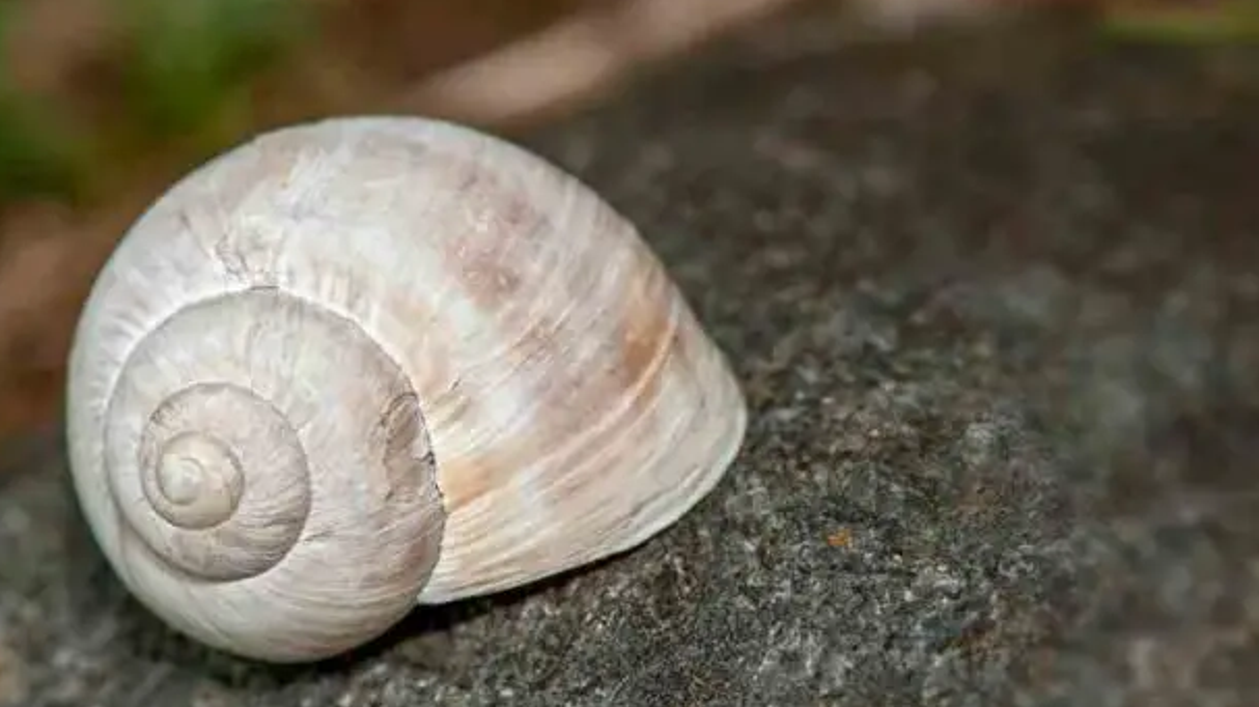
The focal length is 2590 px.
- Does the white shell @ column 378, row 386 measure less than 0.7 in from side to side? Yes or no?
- No
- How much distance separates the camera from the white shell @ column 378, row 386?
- It's roughly 14.6 cm from the lens.
